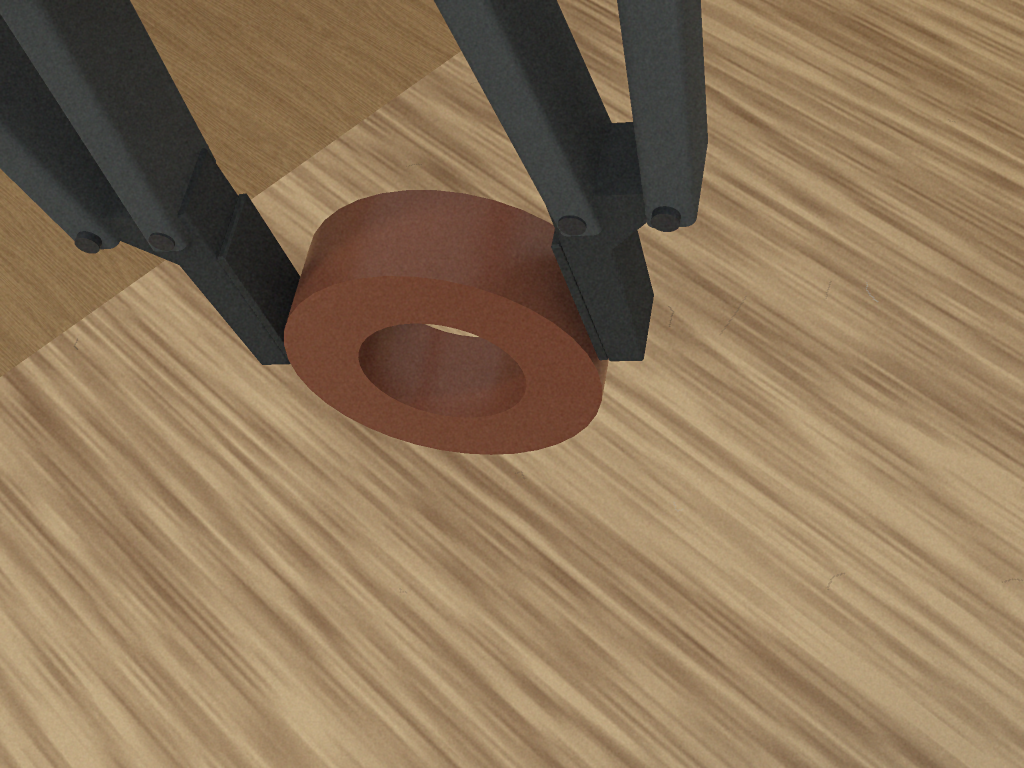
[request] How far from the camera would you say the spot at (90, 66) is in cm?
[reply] 24.2 cm from the camera.
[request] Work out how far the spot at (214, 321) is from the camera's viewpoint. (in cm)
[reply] The camera is 63.5 cm from the spot at (214, 321).
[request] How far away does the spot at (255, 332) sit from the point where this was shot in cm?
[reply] Looks like 30.0 cm.
